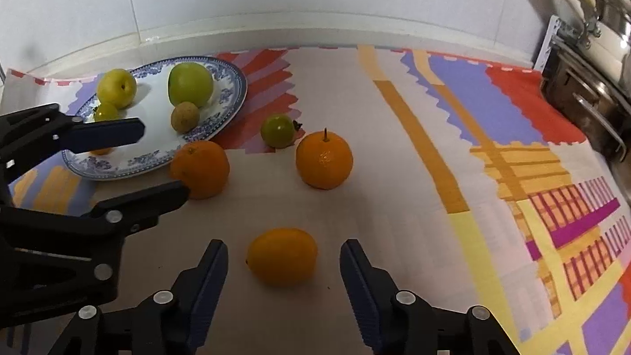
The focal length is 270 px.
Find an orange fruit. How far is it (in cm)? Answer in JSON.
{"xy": [200, 164], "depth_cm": 16.6}
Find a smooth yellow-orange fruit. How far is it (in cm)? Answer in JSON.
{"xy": [281, 257], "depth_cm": 12.8}
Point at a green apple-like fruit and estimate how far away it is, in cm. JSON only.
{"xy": [191, 83], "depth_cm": 22.7}
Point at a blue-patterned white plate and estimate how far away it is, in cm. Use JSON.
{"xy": [154, 150], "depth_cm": 20.8}
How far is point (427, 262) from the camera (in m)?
0.147
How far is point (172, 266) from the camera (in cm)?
14.9
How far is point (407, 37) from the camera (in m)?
0.323
